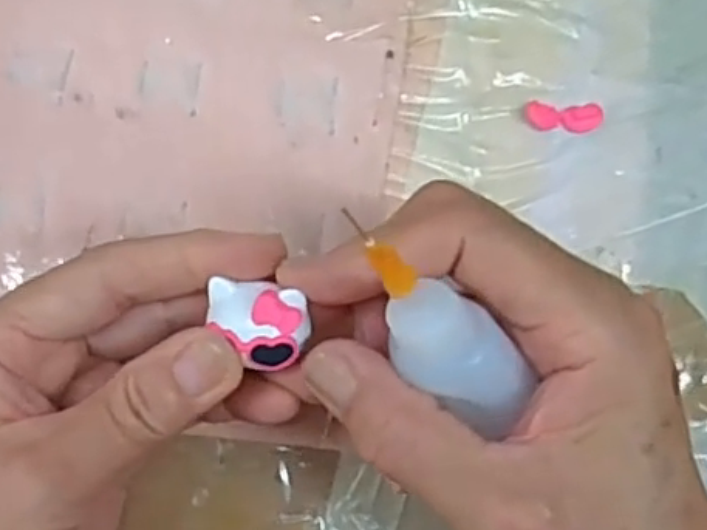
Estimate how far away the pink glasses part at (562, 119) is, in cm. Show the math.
Edge pixels: (521, 115), (604, 119)
Real size: about 2.7 cm
Size in pixels = sqrt((604 - 521)^2 + (119 - 115)^2) = 83 px
Focal length: about 880 px
Distance from the camera = focal length * real size / size in pixels = 880 * 2.7 / 83 = 28.6 cm
